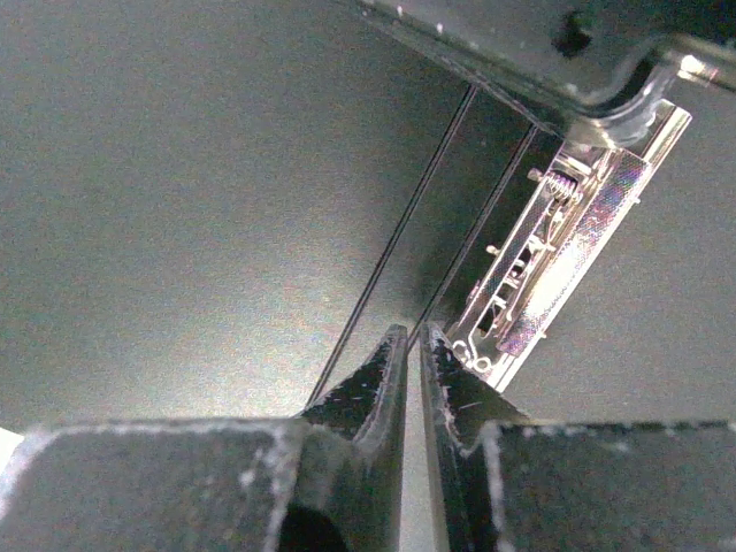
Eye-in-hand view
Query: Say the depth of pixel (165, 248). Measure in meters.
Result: I'd estimate 0.164 m.
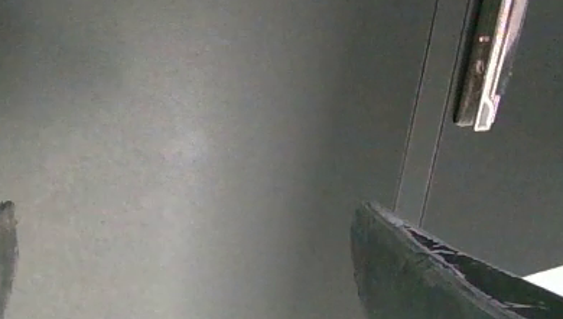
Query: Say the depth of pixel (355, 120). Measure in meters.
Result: I'd estimate 0.276 m.
